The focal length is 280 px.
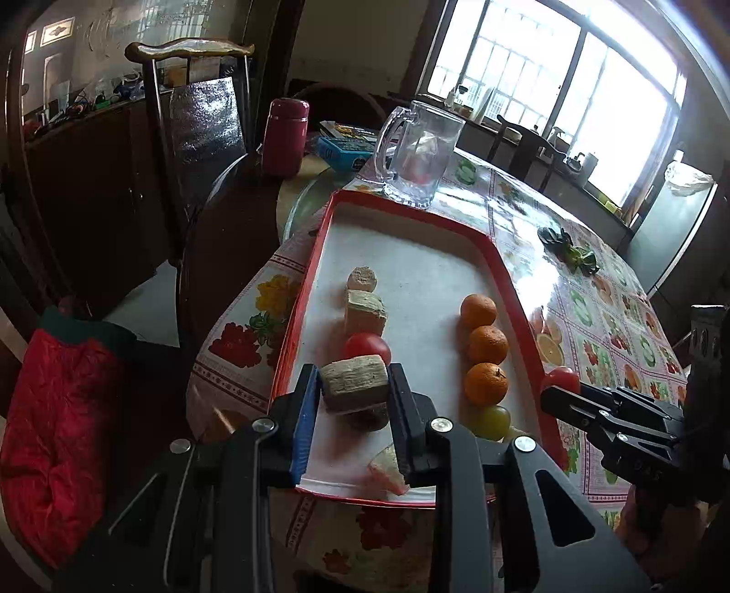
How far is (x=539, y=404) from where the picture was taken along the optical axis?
0.602ft

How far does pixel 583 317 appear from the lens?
0.331m

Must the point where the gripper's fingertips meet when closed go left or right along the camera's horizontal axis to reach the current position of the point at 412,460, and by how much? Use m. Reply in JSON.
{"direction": "right", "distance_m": 0.018}

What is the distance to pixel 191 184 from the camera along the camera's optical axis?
52.6cm

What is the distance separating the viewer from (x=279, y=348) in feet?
0.641

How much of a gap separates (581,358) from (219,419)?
0.394 metres

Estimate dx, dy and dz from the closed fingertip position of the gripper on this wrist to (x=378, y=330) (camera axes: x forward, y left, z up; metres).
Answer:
(0.063, -0.019, 0.013)

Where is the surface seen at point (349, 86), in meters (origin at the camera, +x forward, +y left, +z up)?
(1.377, 0.010, 1.315)

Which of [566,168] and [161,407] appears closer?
[161,407]

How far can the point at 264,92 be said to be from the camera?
4.388 feet

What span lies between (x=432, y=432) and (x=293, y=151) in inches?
17.86

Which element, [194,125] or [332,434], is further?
[194,125]

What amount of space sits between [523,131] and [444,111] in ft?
4.387

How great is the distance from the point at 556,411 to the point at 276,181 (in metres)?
0.469

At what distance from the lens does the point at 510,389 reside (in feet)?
0.683

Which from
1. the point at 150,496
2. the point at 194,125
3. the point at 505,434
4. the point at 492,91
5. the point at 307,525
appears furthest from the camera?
the point at 492,91

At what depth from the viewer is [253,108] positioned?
3.967 feet

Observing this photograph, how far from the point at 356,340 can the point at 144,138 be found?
1.064m

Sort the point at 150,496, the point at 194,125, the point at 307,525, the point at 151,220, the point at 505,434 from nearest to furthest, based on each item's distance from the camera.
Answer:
the point at 150,496 → the point at 307,525 → the point at 505,434 → the point at 194,125 → the point at 151,220

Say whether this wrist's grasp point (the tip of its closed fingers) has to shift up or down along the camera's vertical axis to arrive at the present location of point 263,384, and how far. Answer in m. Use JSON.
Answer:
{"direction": "down", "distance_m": 0.022}

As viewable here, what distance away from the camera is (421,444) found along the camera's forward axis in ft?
0.241

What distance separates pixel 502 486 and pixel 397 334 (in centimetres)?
16.4

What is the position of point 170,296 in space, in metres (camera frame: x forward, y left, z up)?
(1.037, 0.779, 0.014)

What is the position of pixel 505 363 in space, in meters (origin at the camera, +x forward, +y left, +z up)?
(0.227, -0.143, -0.059)

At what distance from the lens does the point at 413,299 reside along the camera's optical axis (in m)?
0.255

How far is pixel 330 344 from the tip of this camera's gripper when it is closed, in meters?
0.073

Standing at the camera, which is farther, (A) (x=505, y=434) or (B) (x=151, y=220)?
(B) (x=151, y=220)
